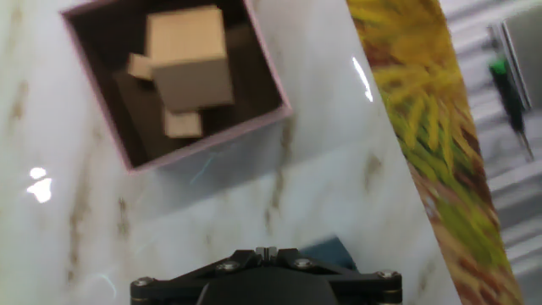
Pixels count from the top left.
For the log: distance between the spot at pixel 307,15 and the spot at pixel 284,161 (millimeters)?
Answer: roughly 146 mm
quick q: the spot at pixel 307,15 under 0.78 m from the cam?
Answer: yes
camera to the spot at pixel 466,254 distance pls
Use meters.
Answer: roughly 0.397 m
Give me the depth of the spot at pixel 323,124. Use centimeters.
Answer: roughly 38.5 cm
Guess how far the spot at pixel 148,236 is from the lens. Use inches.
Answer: roughly 15.1 in
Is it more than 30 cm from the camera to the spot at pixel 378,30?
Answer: yes
